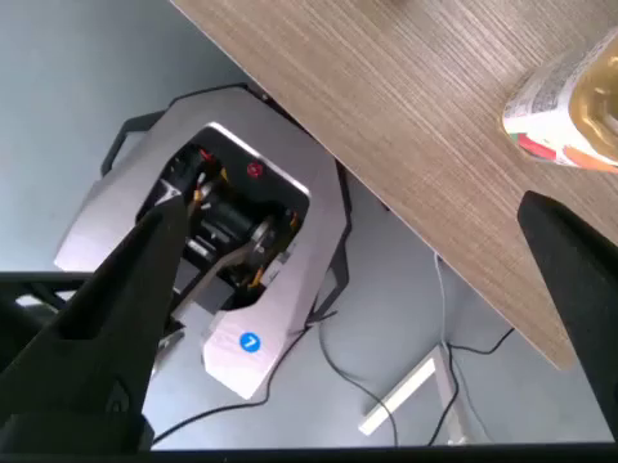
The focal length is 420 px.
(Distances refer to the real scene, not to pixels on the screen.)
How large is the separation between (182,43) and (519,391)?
4.308ft

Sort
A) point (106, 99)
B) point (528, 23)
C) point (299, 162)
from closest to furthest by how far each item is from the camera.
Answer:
point (528, 23) → point (299, 162) → point (106, 99)

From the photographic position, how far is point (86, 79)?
1.157 m

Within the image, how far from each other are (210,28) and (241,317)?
722mm

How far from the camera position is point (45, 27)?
113.5 centimetres

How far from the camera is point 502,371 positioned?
115.1cm

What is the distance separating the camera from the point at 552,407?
1.158 meters

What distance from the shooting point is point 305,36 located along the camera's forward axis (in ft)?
1.022

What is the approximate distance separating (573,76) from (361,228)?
93.6 centimetres

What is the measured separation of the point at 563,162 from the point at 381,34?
0.509 ft

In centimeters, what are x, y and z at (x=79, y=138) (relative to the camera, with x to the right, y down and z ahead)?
(-65.2, -26.5, 120.0)

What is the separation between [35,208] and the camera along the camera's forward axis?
125.7 cm

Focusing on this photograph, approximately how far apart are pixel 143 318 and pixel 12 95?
142.4 cm

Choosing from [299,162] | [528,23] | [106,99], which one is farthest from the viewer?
[106,99]

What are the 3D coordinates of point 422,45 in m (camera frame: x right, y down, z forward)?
(0.082, -0.134, 0.300)

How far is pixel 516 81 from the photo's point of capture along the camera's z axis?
0.294 meters

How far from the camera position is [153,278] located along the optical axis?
0.100m

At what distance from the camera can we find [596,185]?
302 millimetres

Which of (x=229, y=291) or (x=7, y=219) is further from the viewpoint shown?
(x=7, y=219)

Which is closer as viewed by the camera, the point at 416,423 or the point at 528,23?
the point at 528,23

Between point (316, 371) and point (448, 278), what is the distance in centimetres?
46.4

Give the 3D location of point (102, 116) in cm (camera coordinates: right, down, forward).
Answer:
(-57.6, -32.2, 117.7)
